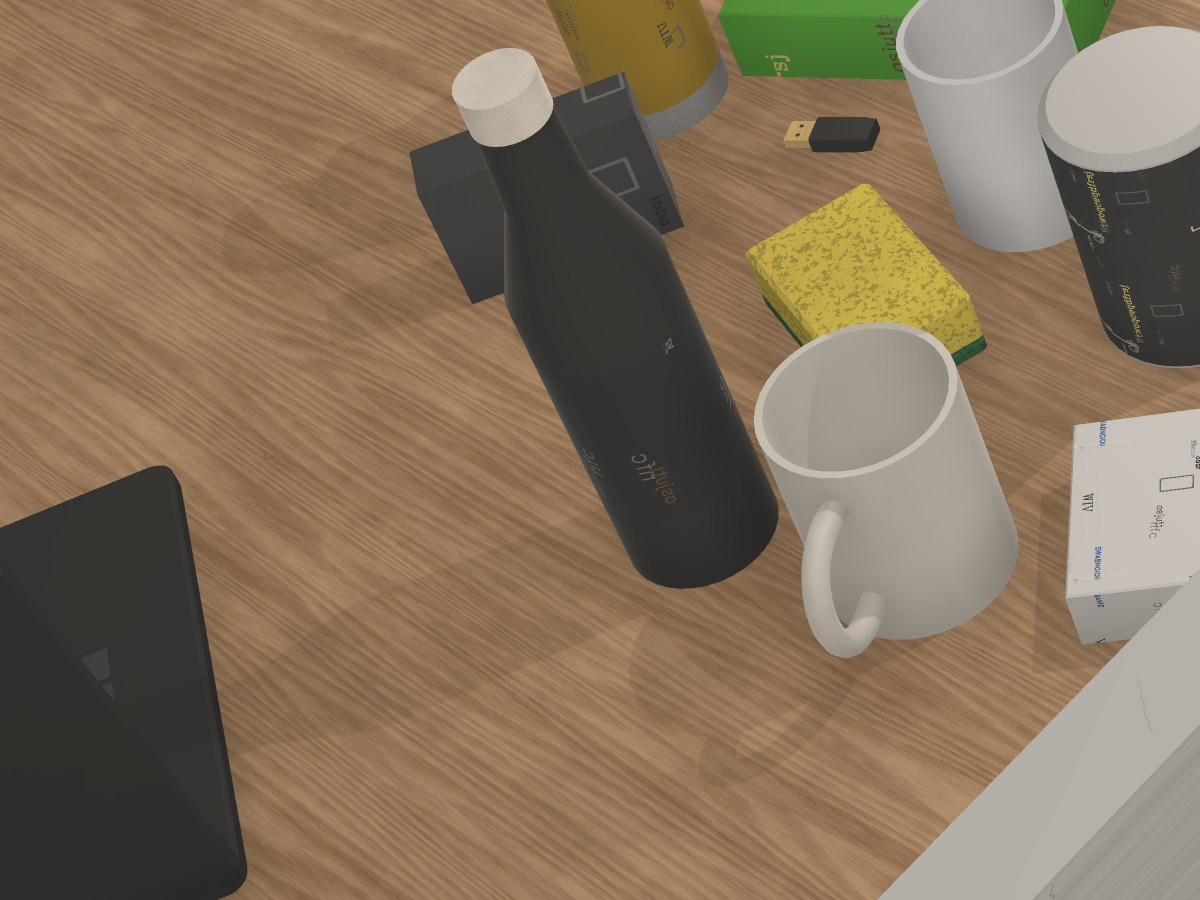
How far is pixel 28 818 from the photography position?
3.923 feet

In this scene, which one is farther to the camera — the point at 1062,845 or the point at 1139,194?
the point at 1139,194

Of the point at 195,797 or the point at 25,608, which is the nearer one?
the point at 25,608

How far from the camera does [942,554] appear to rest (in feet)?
3.980

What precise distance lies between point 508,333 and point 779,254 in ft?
0.427

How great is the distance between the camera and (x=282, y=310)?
4.862 ft

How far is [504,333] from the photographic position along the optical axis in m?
1.425

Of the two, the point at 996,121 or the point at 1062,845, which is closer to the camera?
the point at 1062,845

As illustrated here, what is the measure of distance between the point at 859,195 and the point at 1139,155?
17.7 cm

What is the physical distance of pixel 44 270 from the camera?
5.105 feet

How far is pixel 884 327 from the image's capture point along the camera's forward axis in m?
1.224

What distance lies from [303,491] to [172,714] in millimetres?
123

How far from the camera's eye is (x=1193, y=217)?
1.228 meters

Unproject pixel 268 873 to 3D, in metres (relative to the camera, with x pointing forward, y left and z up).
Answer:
(1.266, 0.121, -0.154)

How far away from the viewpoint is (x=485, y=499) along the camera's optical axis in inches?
53.62

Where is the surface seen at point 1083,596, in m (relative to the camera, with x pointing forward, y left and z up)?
(1.193, -0.166, -0.050)

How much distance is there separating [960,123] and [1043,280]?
0.242ft
